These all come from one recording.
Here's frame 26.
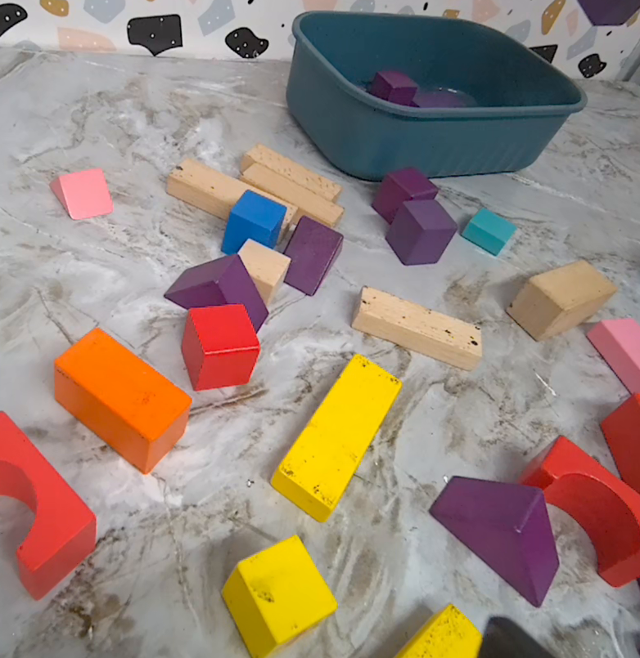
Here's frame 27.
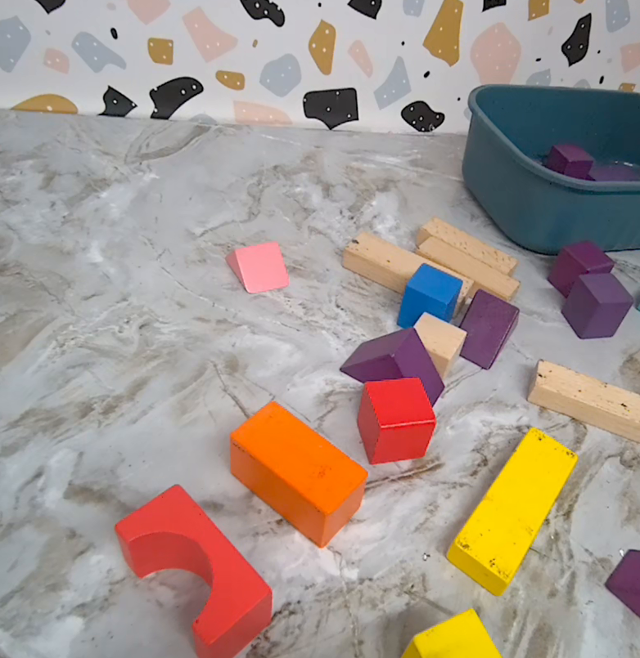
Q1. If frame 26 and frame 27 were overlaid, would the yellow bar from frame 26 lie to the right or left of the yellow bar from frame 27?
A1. left

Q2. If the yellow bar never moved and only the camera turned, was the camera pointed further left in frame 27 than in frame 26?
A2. yes

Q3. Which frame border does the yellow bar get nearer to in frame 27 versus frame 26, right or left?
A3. right

